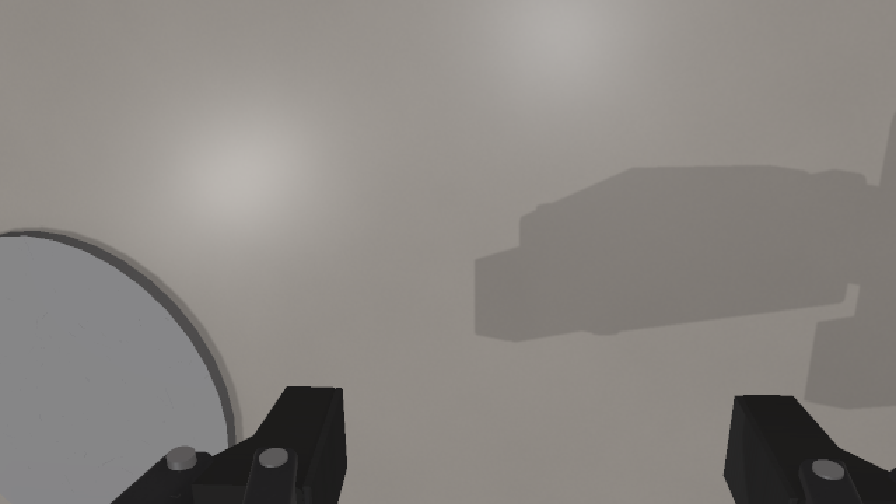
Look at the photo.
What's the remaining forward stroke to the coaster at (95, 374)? approx. 5.4 centimeters
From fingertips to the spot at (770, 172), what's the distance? approx. 6.8 centimeters
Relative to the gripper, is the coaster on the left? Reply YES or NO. YES
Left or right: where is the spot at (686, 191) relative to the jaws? right
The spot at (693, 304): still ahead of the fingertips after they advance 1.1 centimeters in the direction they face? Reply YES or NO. YES
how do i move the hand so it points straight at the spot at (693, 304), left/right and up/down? right 3.4 centimeters, up 1.7 centimeters
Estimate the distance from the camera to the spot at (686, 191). approx. 16.2 centimeters
